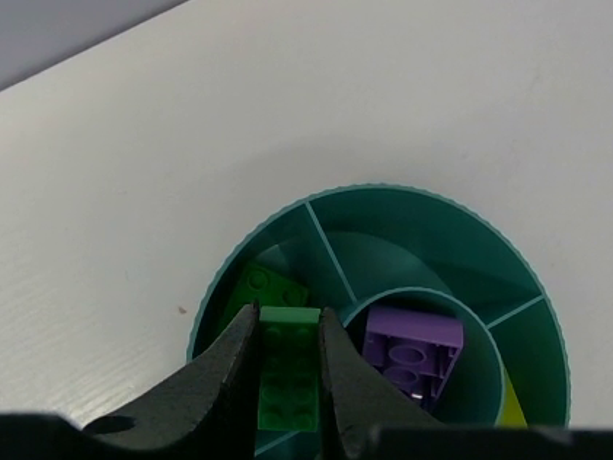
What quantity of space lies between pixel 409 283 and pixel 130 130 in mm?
164

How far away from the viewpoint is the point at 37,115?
0.291 meters

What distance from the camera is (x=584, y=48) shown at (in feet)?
1.222

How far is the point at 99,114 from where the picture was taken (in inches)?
11.72

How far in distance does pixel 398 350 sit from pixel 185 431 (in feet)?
0.425

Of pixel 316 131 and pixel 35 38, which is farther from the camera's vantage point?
pixel 316 131

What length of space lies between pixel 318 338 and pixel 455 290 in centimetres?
15.8

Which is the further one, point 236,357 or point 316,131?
point 316,131

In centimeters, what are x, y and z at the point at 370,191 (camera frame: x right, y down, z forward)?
(2.5, -1.5, 22.1)

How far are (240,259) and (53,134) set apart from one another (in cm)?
13.8

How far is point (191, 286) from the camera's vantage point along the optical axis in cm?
28.7

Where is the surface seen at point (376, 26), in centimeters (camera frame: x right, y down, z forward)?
(4.2, -12.1, 34.3)

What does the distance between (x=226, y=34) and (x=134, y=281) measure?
14.6 centimetres

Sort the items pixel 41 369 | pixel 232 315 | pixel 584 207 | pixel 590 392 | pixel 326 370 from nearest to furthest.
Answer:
1. pixel 326 370
2. pixel 232 315
3. pixel 41 369
4. pixel 590 392
5. pixel 584 207

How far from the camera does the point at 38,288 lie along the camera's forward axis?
10.74 inches

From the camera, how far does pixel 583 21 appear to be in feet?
1.238

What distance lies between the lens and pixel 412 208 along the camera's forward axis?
23.2 centimetres

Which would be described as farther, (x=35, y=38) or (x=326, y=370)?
(x=35, y=38)

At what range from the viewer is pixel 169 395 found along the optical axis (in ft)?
0.284

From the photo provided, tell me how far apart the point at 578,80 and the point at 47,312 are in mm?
341

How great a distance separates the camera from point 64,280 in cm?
27.6

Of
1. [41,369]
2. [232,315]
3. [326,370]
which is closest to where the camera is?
[326,370]

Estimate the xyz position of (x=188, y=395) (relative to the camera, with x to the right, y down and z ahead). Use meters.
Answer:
(-0.018, 0.025, 0.087)
